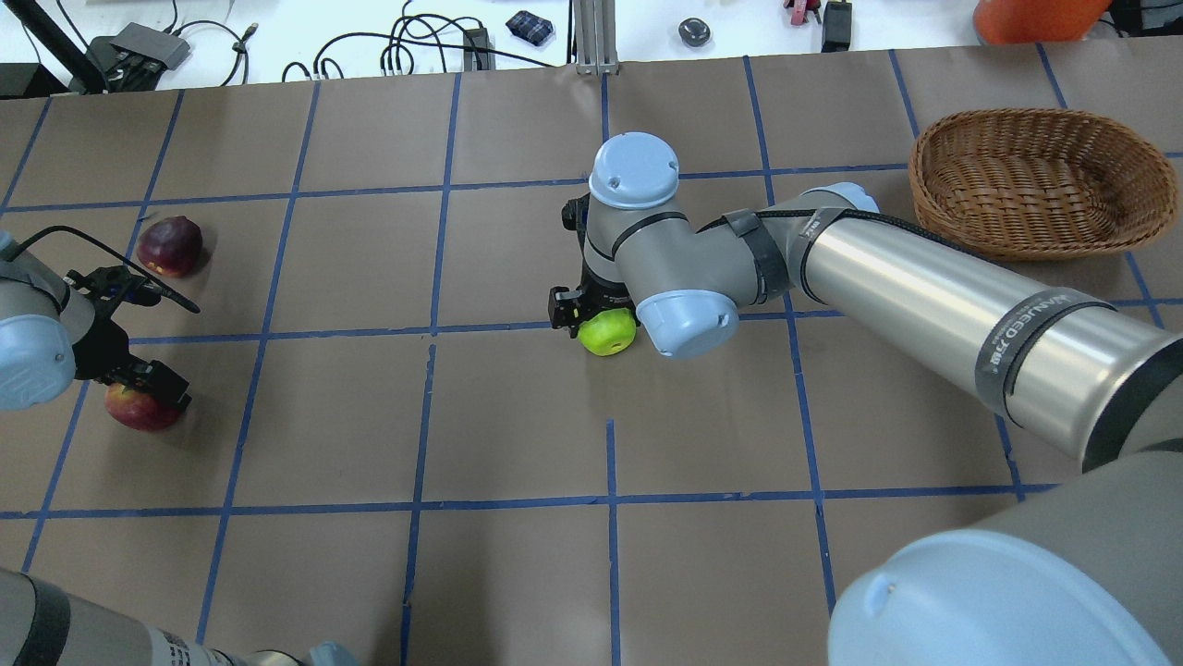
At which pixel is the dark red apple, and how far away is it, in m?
(172, 246), 0.902 m
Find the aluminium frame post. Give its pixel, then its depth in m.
(594, 21), 0.973 m
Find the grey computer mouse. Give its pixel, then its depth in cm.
(694, 31), 119.5 cm
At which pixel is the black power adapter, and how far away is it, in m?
(837, 16), 1.179 m
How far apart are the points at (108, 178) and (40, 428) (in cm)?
41.8
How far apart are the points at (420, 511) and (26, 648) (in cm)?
48.0
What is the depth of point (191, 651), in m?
0.425
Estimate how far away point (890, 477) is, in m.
0.777
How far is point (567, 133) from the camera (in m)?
1.031
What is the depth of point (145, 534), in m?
0.801
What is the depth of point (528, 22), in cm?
121.3
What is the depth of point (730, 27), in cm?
120.8
